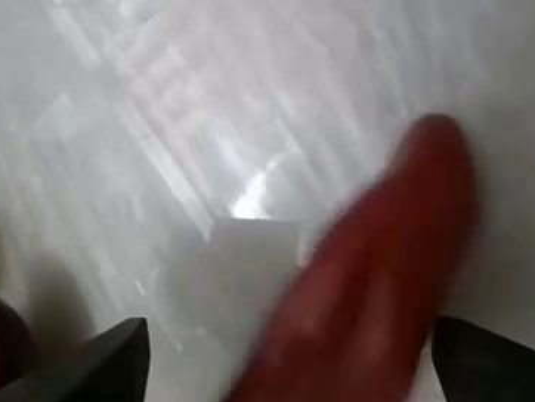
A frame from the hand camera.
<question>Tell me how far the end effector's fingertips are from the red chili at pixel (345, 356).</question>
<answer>16 millimeters</answer>
